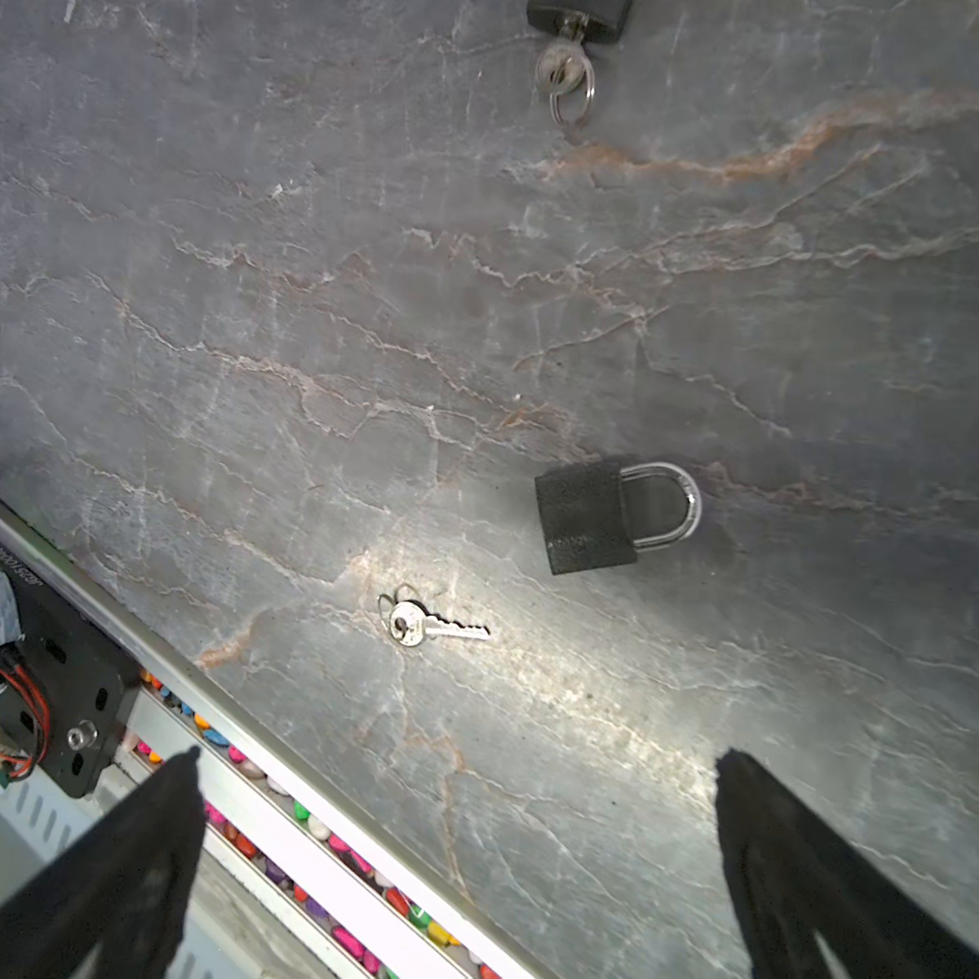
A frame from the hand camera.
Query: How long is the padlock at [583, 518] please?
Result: It's about 5 cm long.
